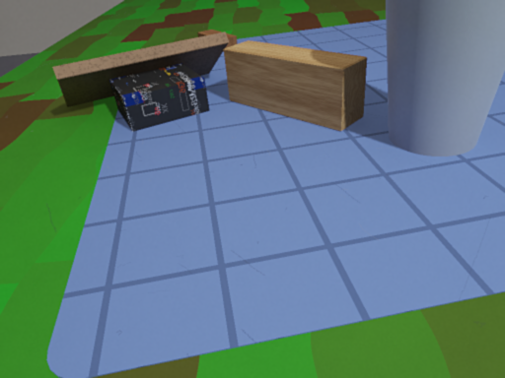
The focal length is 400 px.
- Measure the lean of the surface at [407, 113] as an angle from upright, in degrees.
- 6 degrees
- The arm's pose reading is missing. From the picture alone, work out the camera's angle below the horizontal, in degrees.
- 33 degrees
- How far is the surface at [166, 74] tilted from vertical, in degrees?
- 90 degrees
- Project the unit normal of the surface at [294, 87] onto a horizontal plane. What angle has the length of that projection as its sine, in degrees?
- 90 degrees
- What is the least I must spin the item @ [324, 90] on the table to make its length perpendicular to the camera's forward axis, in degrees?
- 44 degrees
